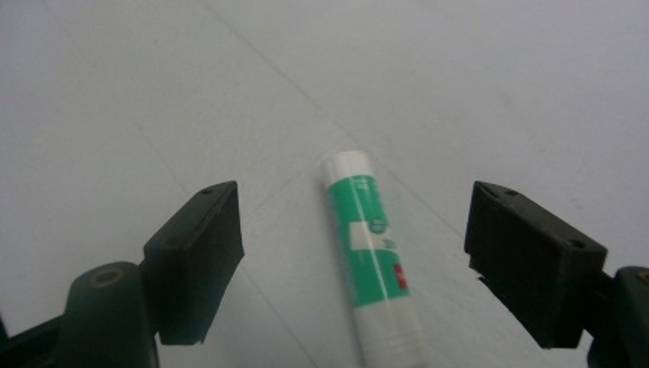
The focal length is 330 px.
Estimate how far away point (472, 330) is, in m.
0.153
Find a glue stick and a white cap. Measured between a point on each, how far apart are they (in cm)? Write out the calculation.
Glue stick: at (388, 327), depth ≈ 13.2 cm
White cap: at (348, 164), depth ≈ 16.0 cm
Offset in the image plane ≈ 6.8 cm
Depth offset = 16.0 − 13.2 = 2.8 cm
Straight-line distance = √(offset in the image plane² + depth offset²) = √(6.8² + 2.8²) = 7.4 cm
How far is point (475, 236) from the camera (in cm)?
9.5
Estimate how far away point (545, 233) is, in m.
0.071
